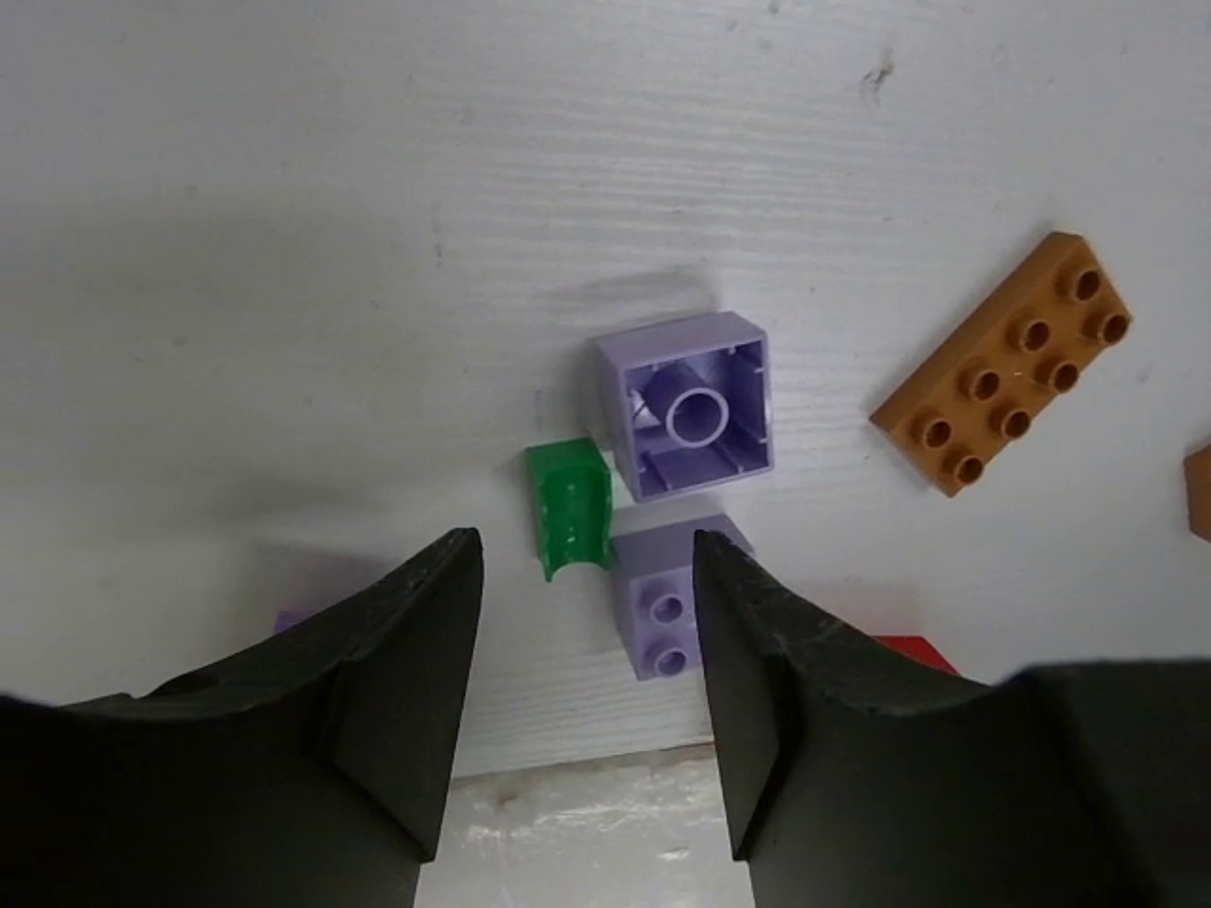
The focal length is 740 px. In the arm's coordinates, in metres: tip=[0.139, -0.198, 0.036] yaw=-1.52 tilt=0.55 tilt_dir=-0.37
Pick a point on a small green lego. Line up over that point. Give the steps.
Small green lego: at (570, 473)
Spot straight below the gripper: (564, 505)
Error right in the picture ≈ 0.001 m
Error up in the picture ≈ 0.007 m
Picture right, in the arm's axes = (cos(yaw), sin(yaw)) = (cos(-1.52), sin(-1.52)) = (0.051, -0.999)
Picture up, in the arm's axes = (-sin(yaw), cos(yaw)) = (0.999, 0.051)
Move = error right · picture right + error up · picture up = 0.001 · (0.051, -0.999) + 0.007 · (0.999, 0.051) = (0.007, -0.001) m
Target = tip + move = (0.139, -0.198) + (0.007, -0.001) = (0.146, -0.199) m
Distance to move = √(0.007² + (-0.001)²) = 0.007 m
Lined up before the move (within 0.02 m)? 0.007 < 0.02, so yes
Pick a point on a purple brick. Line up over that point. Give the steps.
Purple brick: at (684, 386)
Spot straight below the gripper: (564, 505)
Error right in the picture ≈ 0.022 m
Error up in the picture ≈ 0.030 m
Picture right, in the arm's axes = (cos(yaw), sin(yaw)) = (cos(-1.52), sin(-1.52)) = (0.051, -0.999)
Picture up, in the arm's axes = (-sin(yaw), cos(yaw)) = (0.999, 0.051)
Move = error right · picture right + error up · picture up = 0.022 · (0.051, -0.999) + 0.030 · (0.999, 0.051) = (0.031, -0.020) m
Target = tip + move = (0.139, -0.198) + (0.031, -0.020) = (0.170, -0.218) m
Distance to move = √(0.031² + (-0.020)²) = 0.037 m
Lined up before the move (within 0.02 m)? 0.037 ≥ 0.02, so no
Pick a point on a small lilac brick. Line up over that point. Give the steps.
Small lilac brick: at (653, 558)
Spot straight below the gripper: (564, 505)
Error right in the picture ≈ 0.020 m
Error up in the picture ≈ -0.015 m
Picture right, in the arm's axes = (cos(yaw), sin(yaw)) = (cos(-1.52), sin(-1.52)) = (0.051, -0.999)
Picture up, in the arm's axes = (-sin(yaw), cos(yaw)) = (0.999, 0.051)
Move = error right · picture right + error up · picture up = 0.020 · (0.051, -0.999) + (-0.015) · (0.999, 0.051) = (-0.014, -0.021) m
Target = tip + move = (0.139, -0.198) + (-0.014, -0.021) = (0.125, -0.219) m
Distance to move = √((-0.014)² + (-0.021)²) = 0.025 m
Lined up before the move (within 0.02 m)? 0.025 ≥ 0.02, so no
